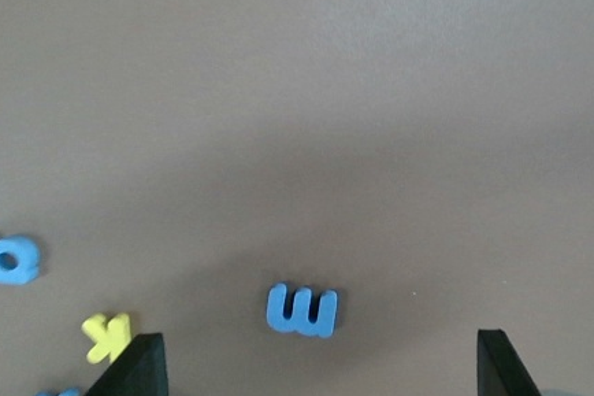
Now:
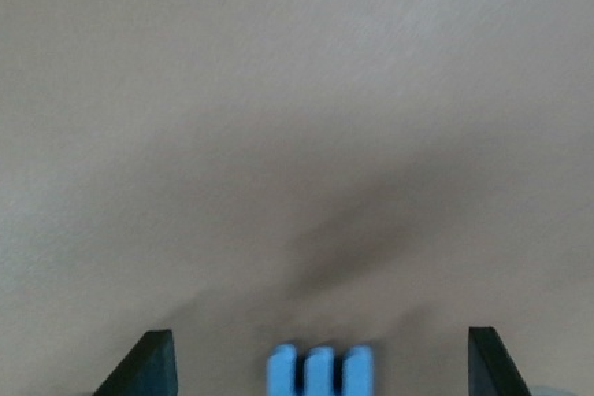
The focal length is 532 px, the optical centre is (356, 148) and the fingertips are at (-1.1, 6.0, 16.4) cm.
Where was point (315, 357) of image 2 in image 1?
[300, 293]
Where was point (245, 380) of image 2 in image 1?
[252, 303]
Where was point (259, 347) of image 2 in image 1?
[263, 283]
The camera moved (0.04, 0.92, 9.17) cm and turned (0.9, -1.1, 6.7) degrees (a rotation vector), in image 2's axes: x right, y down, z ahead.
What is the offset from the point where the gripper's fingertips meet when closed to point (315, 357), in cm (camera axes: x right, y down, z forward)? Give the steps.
Same point in image 1: (300, 293)
Lens distortion: small
Corrected for the turn = (300, 293) rotated by (-0.9, 1.1, -6.7) degrees = (328, 307)
Disparity in y = 307 - 357 = -50 px
Pixels from centre = 307 - 148 = 159 px
Depth = (focal length * move down - pixels from centre * move ahead) / disparity = (532 * 0.92 - 159 * 9.17) / (-50) = (489.44 - 1458.03) / (-50) = -968.59 / (-50) = 19.4 cm
Right of the camera = (x - centre x) * depth / focal length = (315 - 356) * 19.4 / 532 = -1.5 cm
Down from the camera = (y - centre y) * depth / focal length = (357 - 148) * 19.4 / 532 = 7.6 cm
Offset = (right, down, depth) - fingertips = (-1.5, 7.6, 19.4) - (-1.1, 6.0, 16.4) = (-0.4, 1.6, 3.0) cm
Between the fingers? no
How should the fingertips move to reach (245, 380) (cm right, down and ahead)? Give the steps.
Same point in image 1: (252, 303)
Lens distortion: small
Corrected for the turn = (252, 303) rotated by (-0.9, 1.1, -6.7) degrees = (281, 322)
Disparity in y = 322 - 380 = -58 px
Pixels from centre = 322 - 148 = 174 px
Depth = (focal length * move down - pixels from centre * move ahead) / disparity = (532 * 0.92 - 174 * 9.17) / (-58) = (489.44 - 1595.58) / (-58) = -1106.14 / (-58) = 19.1 cm
Right of the camera = (x - centre x) * depth / focal length = (245 - 356) * 19.1 / 532 = -4.0 cm
Down from the camera = (y - centre y) * depth / focal length = (380 - 148) * 19.1 / 532 = 8.3 cm
Offset = (right, down, depth) - fingertips = (-4.0, 8.3, 19.1) - (-1.1, 6.0, 16.4) = (-2.9, 2.3, 2.7) cm
Between the fingers? no
